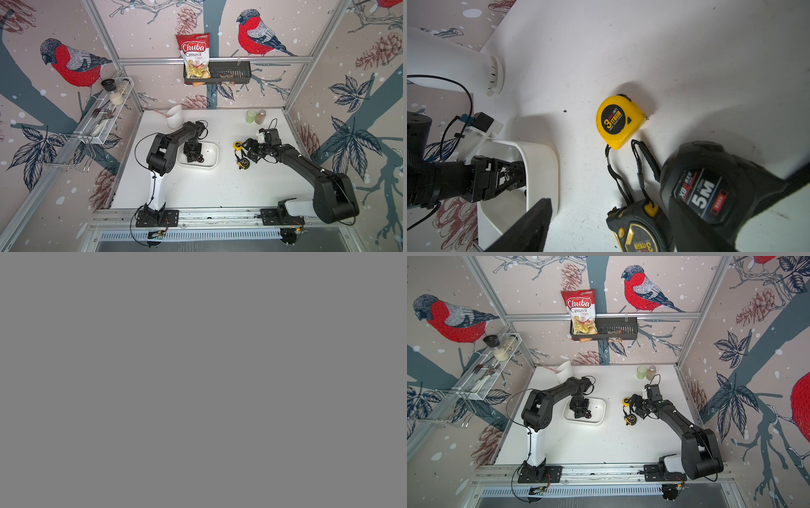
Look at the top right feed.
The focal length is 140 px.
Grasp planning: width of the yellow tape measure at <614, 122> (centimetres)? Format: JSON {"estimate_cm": 5.7}
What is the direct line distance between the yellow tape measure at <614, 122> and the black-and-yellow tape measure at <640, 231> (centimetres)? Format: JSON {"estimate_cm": 11.3}
